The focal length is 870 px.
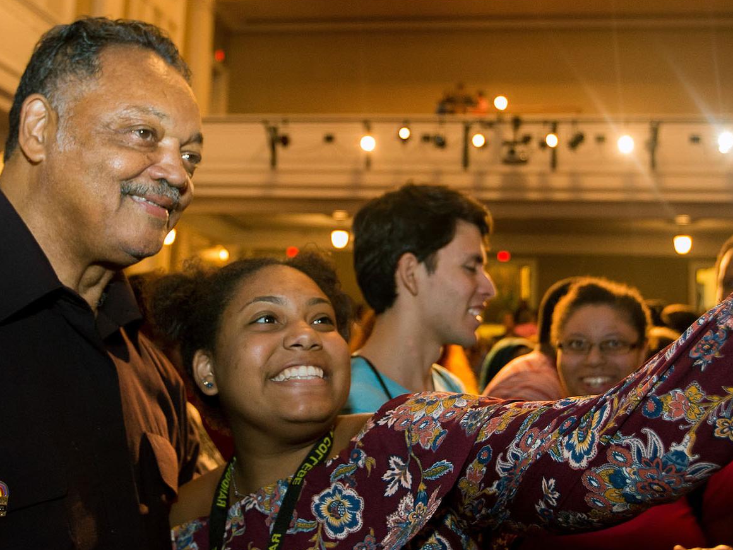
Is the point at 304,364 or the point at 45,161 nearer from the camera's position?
the point at 45,161

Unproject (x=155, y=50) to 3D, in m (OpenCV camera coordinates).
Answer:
(-0.35, -0.37, 1.42)

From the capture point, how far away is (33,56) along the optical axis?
4.64 feet

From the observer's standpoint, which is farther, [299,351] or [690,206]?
[690,206]

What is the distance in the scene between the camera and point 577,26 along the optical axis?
14154 millimetres

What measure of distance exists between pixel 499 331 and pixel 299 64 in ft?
18.1

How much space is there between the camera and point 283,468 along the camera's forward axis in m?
1.64

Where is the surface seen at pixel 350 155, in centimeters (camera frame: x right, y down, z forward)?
(-20, -147, 1063)

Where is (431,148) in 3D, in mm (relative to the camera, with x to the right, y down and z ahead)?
(791, -1545, 10617)

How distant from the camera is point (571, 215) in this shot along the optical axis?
11087 mm

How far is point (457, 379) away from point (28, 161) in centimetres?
173

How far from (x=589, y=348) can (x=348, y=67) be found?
40.3 ft

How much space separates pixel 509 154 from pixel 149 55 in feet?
30.3

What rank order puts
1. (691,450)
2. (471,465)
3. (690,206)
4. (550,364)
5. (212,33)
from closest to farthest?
(691,450) < (471,465) < (550,364) < (690,206) < (212,33)

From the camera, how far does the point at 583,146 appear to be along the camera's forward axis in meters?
10.5

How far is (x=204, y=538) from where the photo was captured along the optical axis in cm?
156

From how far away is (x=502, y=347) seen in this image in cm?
480

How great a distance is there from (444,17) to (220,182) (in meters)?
5.57

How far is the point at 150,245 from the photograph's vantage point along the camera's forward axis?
1.34m

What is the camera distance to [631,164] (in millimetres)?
10335

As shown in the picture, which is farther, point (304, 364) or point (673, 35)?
point (673, 35)

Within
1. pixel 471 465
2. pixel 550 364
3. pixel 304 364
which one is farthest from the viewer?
pixel 550 364

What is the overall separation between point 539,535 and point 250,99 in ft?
43.8
